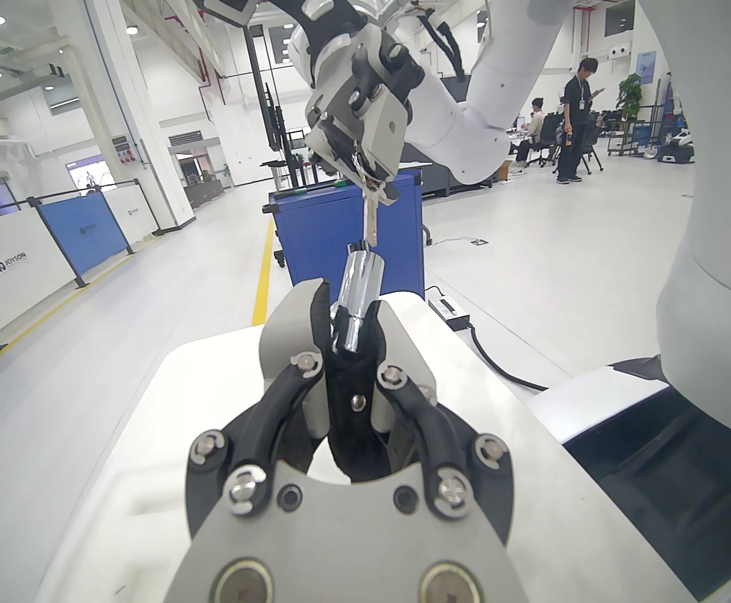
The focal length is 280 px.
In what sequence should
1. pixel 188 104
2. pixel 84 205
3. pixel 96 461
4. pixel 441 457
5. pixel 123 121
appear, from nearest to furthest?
1. pixel 441 457
2. pixel 96 461
3. pixel 84 205
4. pixel 123 121
5. pixel 188 104

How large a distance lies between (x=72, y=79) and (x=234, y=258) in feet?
13.677

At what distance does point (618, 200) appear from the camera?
2927mm

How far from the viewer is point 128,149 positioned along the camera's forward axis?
14.354 feet

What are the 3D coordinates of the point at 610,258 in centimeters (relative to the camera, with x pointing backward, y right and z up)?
(-190.5, 192.0, 35.5)

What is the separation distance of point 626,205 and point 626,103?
390.0 cm

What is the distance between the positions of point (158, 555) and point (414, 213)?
1.215 meters

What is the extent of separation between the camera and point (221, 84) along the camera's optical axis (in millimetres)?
5856

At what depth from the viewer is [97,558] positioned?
237 millimetres

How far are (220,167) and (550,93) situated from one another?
796.2 centimetres

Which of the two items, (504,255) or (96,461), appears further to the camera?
(504,255)

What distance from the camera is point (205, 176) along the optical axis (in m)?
6.482

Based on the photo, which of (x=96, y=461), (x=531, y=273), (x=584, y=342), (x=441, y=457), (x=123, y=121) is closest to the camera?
(x=441, y=457)

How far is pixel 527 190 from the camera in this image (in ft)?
12.685

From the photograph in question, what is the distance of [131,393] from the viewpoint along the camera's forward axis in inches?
56.62

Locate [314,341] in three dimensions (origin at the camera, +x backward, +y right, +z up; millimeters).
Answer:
(-101, -13, -13)

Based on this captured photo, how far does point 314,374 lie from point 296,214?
1.068 meters

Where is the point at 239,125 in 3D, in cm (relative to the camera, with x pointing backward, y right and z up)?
(-626.6, -261.0, 427.3)

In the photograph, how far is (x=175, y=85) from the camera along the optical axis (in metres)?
5.585

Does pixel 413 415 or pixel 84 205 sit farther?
pixel 84 205

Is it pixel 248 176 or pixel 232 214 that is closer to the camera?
pixel 232 214

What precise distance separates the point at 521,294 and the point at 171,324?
2505mm

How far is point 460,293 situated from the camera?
1852 mm
